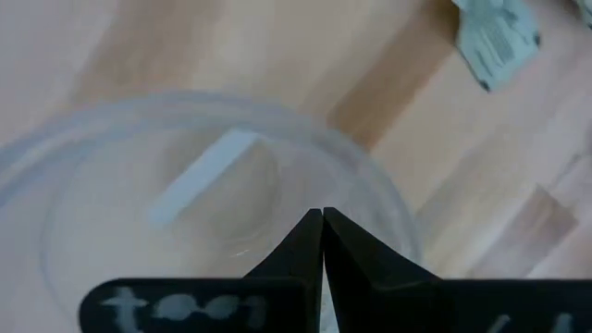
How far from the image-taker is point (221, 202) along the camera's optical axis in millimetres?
153

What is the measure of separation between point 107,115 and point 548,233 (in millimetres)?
249

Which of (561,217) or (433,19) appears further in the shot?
(561,217)

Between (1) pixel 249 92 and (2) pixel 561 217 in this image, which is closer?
(1) pixel 249 92

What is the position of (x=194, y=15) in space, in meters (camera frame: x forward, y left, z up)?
(0.129, 0.045, 0.067)

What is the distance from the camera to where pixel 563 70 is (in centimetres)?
15.0

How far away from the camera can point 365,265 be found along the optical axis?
0.065 meters

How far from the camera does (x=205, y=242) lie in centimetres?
15.9

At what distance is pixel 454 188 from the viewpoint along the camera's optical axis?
0.163 meters

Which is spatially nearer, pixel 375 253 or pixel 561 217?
pixel 375 253

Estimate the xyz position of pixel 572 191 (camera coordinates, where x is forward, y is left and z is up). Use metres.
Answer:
(0.170, -0.157, -0.012)

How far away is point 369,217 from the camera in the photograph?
163 millimetres

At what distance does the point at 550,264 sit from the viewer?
7.20 inches

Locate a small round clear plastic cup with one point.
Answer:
(200,200)

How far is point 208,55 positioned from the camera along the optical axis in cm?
13.4

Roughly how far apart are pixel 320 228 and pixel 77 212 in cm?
13.2

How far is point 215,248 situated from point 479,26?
17.1 centimetres

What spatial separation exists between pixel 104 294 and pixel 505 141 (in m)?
0.183
